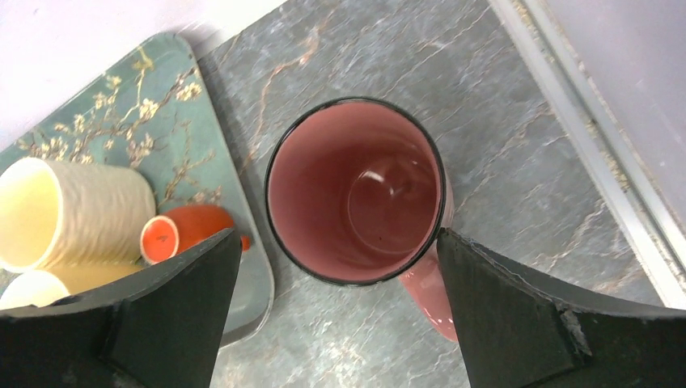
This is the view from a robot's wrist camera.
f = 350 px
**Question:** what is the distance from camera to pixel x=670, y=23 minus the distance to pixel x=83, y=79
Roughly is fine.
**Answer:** around -19 centimeters

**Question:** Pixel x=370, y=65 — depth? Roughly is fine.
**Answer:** around 29 centimeters

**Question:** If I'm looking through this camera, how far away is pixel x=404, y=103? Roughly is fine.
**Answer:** around 27 centimeters

